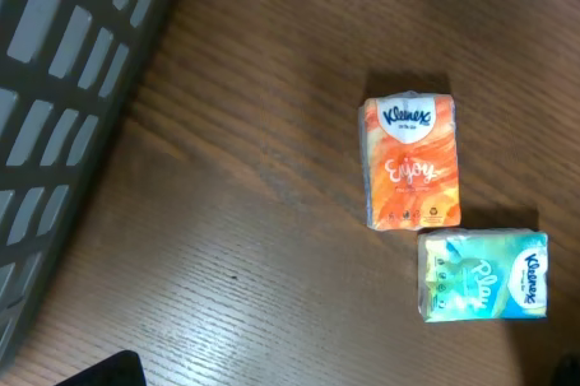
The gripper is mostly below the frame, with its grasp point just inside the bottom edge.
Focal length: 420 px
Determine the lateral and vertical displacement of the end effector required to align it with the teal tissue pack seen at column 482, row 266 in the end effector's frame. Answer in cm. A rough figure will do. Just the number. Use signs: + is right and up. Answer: [8, -5]
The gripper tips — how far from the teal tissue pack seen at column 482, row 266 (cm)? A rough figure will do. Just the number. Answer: 16
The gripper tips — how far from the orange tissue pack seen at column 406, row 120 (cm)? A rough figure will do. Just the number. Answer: 17
